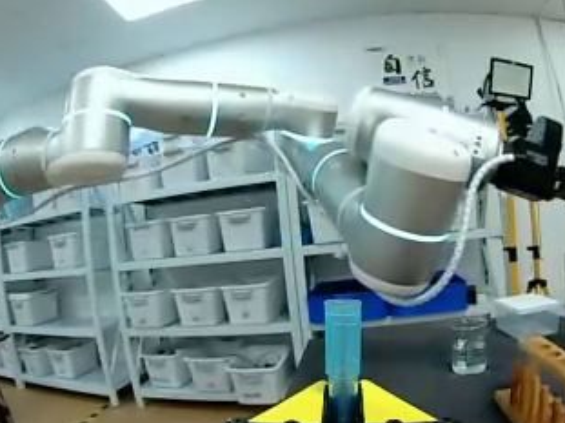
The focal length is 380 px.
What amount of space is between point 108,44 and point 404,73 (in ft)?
7.556

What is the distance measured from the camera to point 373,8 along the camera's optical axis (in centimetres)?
250.4

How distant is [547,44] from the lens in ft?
7.536

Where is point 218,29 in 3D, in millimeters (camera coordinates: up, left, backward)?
(1405, 534, -2724)

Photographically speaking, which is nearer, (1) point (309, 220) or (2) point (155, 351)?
(1) point (309, 220)

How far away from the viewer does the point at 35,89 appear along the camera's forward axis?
3062 mm

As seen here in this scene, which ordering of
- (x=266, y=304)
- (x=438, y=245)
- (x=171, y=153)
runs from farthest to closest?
(x=171, y=153) → (x=266, y=304) → (x=438, y=245)

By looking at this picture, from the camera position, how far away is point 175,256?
2.314 meters

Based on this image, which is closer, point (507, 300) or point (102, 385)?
point (507, 300)

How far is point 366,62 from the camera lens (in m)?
2.584

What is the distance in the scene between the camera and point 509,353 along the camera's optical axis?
0.563m

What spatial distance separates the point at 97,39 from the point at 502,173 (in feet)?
10.022

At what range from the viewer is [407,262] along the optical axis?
1.240 feet

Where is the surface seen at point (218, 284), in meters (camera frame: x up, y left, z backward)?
(-0.498, 0.453, -2.633)

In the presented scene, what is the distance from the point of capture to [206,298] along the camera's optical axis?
2.161m

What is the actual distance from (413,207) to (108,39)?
3.016m

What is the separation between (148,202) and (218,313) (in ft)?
3.122
